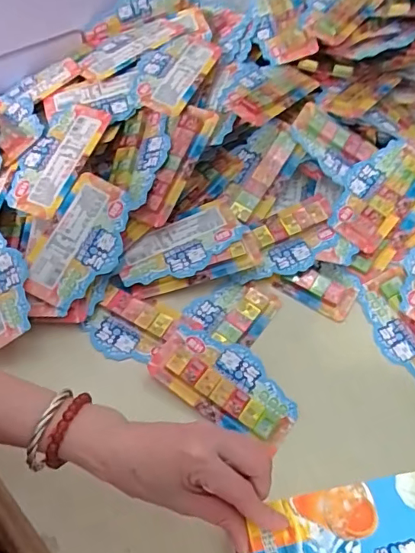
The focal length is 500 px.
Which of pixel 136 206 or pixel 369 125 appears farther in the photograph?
pixel 369 125

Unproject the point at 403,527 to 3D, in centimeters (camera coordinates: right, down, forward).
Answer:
(13.7, 17.5, 34.2)

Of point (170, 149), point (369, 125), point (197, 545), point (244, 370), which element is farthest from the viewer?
point (369, 125)

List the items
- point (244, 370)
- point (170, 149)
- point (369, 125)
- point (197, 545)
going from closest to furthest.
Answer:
point (197, 545)
point (244, 370)
point (170, 149)
point (369, 125)

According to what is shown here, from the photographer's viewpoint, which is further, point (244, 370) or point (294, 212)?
point (294, 212)

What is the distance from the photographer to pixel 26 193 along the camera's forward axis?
53.8 cm

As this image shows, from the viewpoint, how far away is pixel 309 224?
1.873ft

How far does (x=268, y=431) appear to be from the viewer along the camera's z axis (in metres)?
0.463

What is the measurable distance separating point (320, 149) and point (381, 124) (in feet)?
0.316

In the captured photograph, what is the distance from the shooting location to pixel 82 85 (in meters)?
0.603

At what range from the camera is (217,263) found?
54.1 cm

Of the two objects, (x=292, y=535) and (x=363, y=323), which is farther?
(x=363, y=323)

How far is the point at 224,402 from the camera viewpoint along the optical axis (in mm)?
467

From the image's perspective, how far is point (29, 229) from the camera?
55.1 centimetres

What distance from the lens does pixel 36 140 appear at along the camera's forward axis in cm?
56.3

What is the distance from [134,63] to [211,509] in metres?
0.503

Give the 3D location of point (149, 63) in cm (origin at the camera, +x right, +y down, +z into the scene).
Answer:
(-6.8, -25.1, 59.6)

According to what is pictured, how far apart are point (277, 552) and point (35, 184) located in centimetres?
42.7

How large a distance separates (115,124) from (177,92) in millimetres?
79

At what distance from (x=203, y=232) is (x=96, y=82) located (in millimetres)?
228

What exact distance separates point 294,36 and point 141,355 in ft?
1.431

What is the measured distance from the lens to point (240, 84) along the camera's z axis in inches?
23.61

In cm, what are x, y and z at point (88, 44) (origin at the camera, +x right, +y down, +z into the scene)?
(-15.5, -30.1, 65.5)
